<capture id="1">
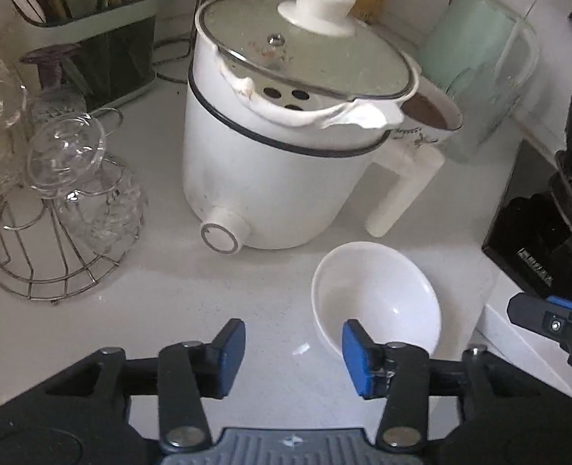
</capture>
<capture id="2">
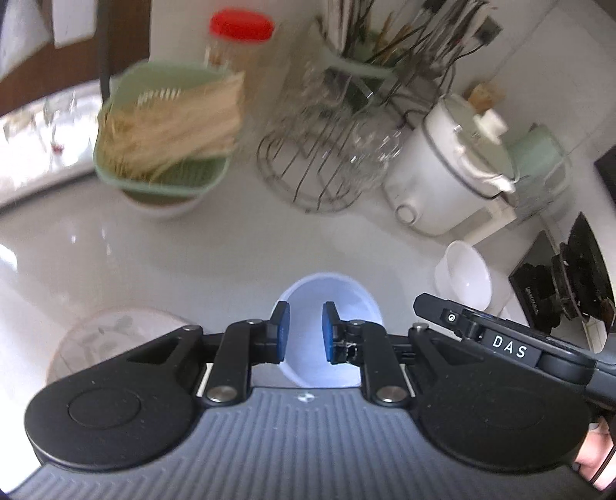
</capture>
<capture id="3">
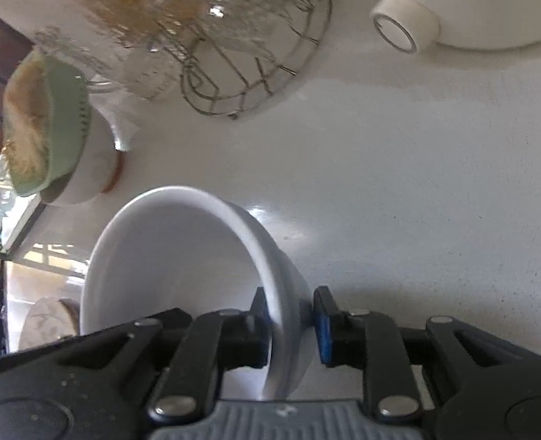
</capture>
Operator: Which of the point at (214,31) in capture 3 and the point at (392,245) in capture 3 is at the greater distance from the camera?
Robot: point at (214,31) in capture 3
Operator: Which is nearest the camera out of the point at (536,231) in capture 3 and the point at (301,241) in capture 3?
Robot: point at (536,231) in capture 3
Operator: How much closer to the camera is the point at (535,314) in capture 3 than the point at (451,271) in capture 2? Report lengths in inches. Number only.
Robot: 12
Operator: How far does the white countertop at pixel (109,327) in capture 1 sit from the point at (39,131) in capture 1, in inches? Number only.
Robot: 6
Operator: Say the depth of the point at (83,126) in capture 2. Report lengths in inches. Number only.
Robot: 11
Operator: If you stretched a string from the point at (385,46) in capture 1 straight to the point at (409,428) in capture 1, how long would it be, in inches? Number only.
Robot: 11
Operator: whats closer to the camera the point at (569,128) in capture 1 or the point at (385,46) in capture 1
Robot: point at (385,46) in capture 1
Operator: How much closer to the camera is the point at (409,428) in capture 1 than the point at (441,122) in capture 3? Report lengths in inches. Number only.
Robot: 6
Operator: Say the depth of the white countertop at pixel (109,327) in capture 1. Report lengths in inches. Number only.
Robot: 11
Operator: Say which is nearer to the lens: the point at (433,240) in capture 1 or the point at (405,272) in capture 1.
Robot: point at (405,272) in capture 1
